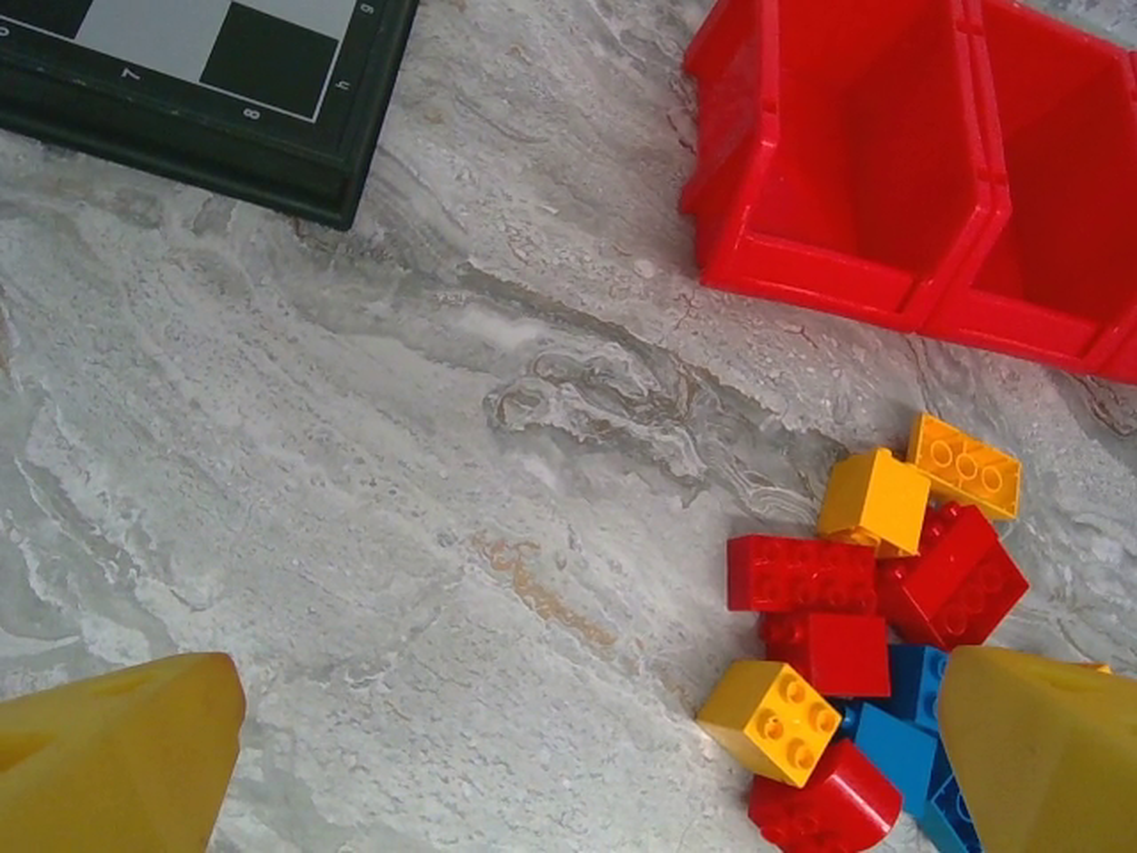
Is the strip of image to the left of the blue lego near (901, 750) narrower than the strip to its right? no
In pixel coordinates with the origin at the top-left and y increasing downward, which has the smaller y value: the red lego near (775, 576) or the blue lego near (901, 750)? the red lego
